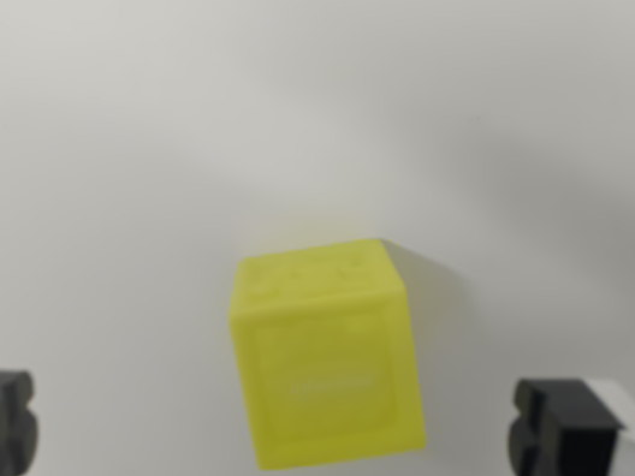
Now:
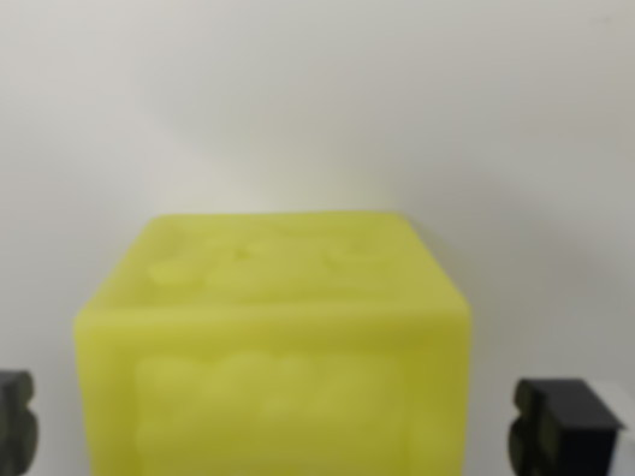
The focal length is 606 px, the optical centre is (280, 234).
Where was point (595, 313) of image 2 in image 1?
[504, 280]
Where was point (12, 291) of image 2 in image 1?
[171, 312]
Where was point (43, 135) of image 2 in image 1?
[181, 224]
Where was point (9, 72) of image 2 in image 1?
[160, 194]
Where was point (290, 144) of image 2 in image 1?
[316, 210]
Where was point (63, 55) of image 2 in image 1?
[188, 181]
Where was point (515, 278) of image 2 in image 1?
[454, 267]
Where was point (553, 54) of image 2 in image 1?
[452, 144]
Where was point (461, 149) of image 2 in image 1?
[411, 200]
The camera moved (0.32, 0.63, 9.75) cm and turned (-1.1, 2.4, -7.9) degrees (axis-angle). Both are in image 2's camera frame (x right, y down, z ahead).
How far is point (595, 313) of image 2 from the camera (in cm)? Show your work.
Match in image 1: (504, 280)
Lens distortion: small
Without the rotation = (504, 280) rotated by (1.1, -2.4, 7.9) degrees = (468, 296)
Parallax in x = 468 - 595 = -127 px
Pixels from centre = 468 - 280 = 188 px
Depth = (focal length * move right - pixels from centre * move ahead) / parallax = (606 * 0.32 - 188 * 9.75) / (-127) = (193.92 - 1833) / (-127) = -1639.08 / (-127) = 12.9 cm
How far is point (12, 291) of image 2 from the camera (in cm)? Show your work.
Match in image 1: (171, 312)
Lens distortion: small
Without the rotation = (171, 312) rotated by (1.1, -2.4, 7.9) degrees = (136, 283)
Parallax in x = 136 - 12 = 124 px
Pixels from centre = 136 - 280 = -144 px
Depth = (focal length * move right - pixels from centre * move ahead) / parallax = (606 * 0.32 - (-144) * 9.75) / 124 = (193.92 - (-1404)) / 124 = 1597.92 / 124 = 12.9 cm
